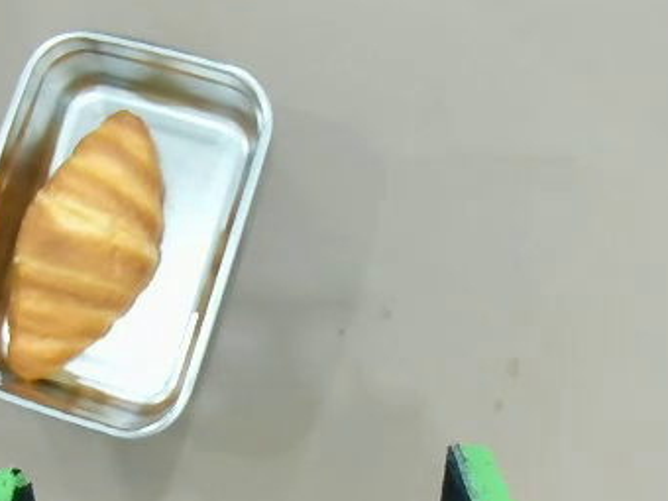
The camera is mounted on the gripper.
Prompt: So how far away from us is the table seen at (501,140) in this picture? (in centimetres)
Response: Approximately 40.6cm

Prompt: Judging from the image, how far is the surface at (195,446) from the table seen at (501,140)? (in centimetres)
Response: Approximately 24.3cm

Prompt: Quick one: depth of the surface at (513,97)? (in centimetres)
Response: Approximately 41.0cm

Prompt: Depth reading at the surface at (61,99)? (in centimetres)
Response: Approximately 36.4cm

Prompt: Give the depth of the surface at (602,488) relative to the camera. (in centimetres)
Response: Approximately 38.9cm

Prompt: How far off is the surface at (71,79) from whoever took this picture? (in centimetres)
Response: Approximately 35.7cm

